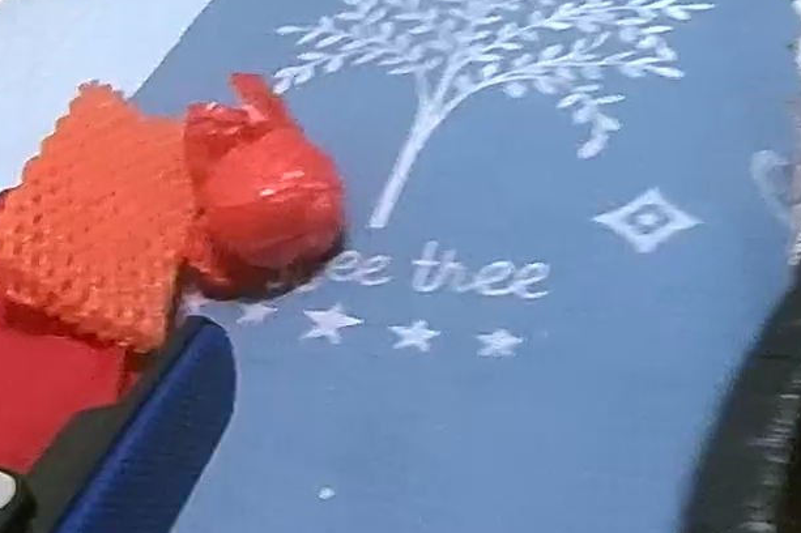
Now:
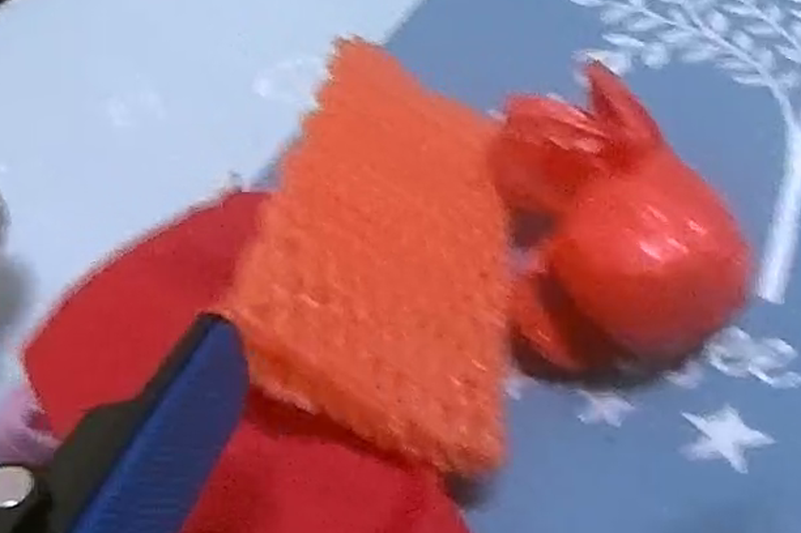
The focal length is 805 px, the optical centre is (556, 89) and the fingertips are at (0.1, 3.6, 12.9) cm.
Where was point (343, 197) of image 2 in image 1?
[64, 184]
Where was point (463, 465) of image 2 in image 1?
[133, 341]
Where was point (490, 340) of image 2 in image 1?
[160, 266]
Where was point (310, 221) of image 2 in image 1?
[39, 198]
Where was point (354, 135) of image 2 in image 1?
[78, 145]
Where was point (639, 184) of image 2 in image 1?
[256, 152]
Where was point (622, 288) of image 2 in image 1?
[237, 221]
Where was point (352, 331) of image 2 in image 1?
[59, 259]
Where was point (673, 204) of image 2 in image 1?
[273, 162]
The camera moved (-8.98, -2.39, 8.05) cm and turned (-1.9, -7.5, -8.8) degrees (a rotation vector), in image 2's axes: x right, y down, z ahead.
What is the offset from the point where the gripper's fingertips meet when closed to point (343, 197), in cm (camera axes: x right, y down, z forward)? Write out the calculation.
In image 1: (64, 184)
Lens distortion: too large to triangulate
Depth ≈ 17.1 cm
Right of the camera ≈ -4.7 cm
Down from the camera ≈ 2.4 cm
Offset = (right, down, depth) − fingertips = (-4.7, 2.4, 17.1) − (0.1, 3.6, 12.9) = (-4.8, -1.2, 4.2) cm
Between the fingers? no
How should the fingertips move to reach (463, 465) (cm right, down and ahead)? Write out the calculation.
In image 1: (133, 341)
Lens distortion: too large to triangulate
Depth ≈ 14.8 cm
Right of the camera ≈ -1.9 cm
Down from the camera ≈ 7.5 cm
Offset = (right, down, depth) − fingertips = (-1.9, 7.5, 14.8) − (0.1, 3.6, 12.9) = (-2.0, 3.9, 1.9) cm
Between the fingers? no
